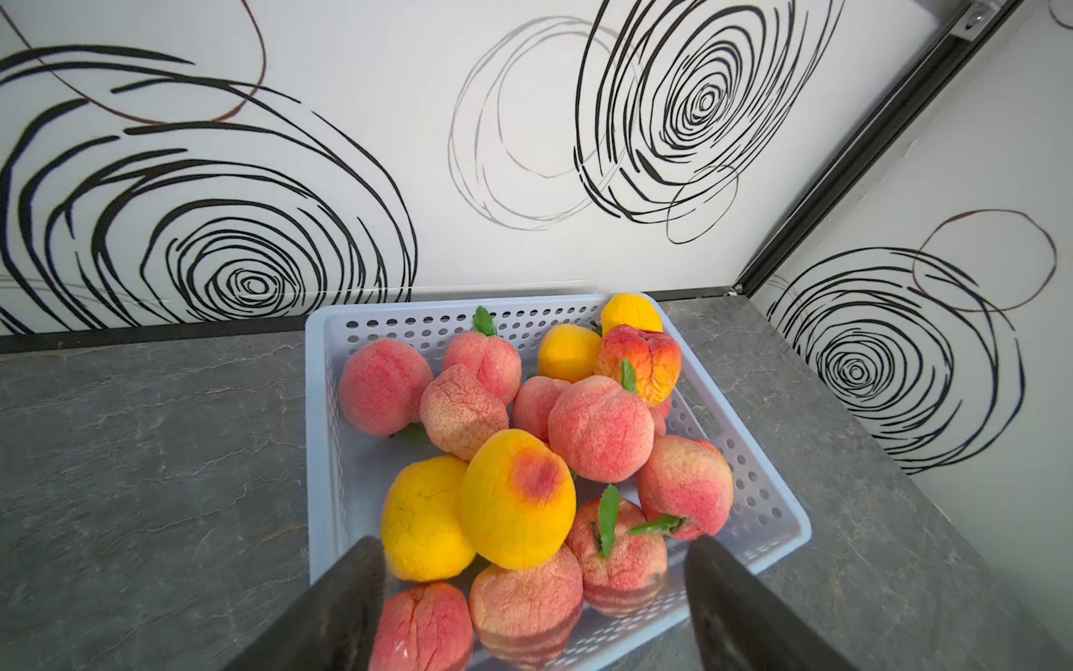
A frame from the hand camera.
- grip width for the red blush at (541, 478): 2.9 centimetres
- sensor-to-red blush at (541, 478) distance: 21.1 centimetres
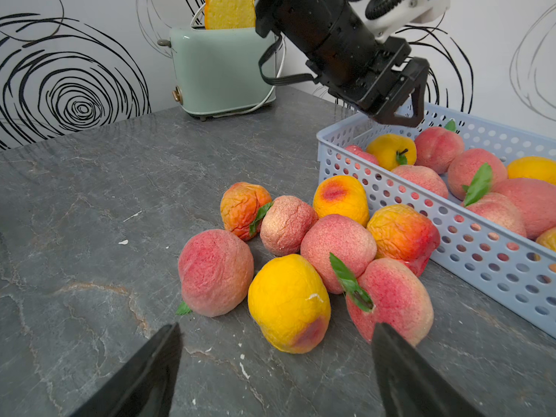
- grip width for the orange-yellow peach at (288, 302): 5.8 centimetres
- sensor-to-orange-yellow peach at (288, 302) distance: 18.7 centimetres
